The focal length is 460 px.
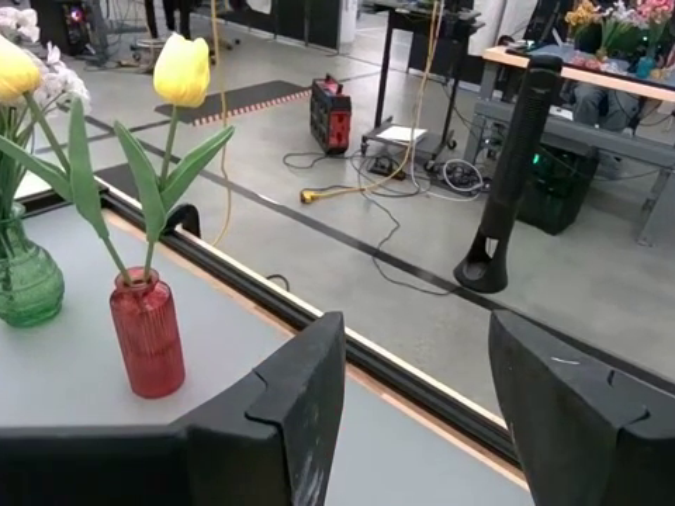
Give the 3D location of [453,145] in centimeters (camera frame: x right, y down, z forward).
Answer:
(89.9, -83.1, 345.8)

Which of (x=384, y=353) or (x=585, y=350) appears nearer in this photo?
(x=384, y=353)

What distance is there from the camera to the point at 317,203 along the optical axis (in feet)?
8.871

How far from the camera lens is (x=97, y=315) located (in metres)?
0.561

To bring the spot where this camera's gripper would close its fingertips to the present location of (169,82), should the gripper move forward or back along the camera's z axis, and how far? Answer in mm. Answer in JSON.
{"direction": "forward", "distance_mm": 209}

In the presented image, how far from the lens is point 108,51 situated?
16.505 ft

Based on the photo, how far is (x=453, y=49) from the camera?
3.370m

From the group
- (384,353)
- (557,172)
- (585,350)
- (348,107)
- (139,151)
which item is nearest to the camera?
(139,151)

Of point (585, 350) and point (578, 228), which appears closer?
point (585, 350)

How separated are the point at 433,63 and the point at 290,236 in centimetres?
210.4

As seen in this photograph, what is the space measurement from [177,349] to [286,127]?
3455 millimetres

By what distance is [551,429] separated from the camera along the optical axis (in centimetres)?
7.3

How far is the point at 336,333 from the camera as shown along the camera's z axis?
91mm

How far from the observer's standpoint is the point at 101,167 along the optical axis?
9.379 ft

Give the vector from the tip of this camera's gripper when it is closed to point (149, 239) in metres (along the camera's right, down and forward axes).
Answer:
(-0.173, -0.030, 0.281)

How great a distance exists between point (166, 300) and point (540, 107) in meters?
1.661

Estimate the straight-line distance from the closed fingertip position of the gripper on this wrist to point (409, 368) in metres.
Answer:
0.421

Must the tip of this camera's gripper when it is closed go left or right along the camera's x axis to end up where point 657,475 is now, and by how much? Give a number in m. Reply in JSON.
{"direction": "right", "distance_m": 0.017}

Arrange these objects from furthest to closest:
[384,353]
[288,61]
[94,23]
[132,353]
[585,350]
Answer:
[288,61]
[94,23]
[585,350]
[384,353]
[132,353]

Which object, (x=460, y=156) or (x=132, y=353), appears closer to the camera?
(x=132, y=353)

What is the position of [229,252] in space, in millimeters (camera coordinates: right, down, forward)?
(-506, -3, 2216)

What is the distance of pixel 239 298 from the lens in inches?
23.74

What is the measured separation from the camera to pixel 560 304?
207.1cm

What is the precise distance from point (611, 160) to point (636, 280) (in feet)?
5.090

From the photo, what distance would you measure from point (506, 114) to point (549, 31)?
2.626 ft

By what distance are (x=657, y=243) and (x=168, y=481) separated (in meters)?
3.267

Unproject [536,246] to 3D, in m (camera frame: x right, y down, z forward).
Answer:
(1.126, -0.036, 2.489)
